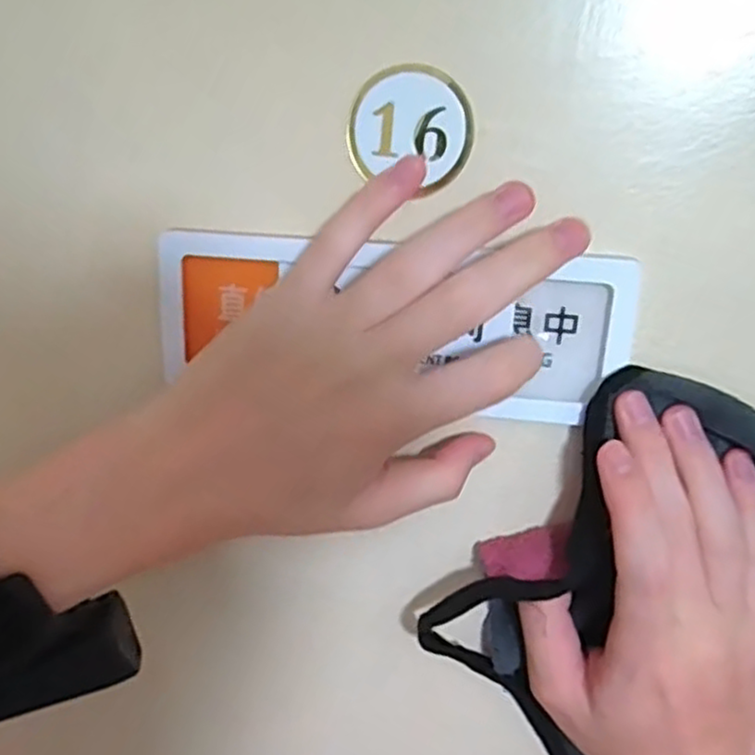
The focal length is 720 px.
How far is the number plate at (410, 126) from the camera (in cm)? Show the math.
Edges: (416, 63), (416, 197)
Physical size: about 5.2 cm
Apparent size = 197 - 63 = 134 px
Depth = focal length * physical size / apparent size = 720 * 5.2 / 134 = 27.9 cm
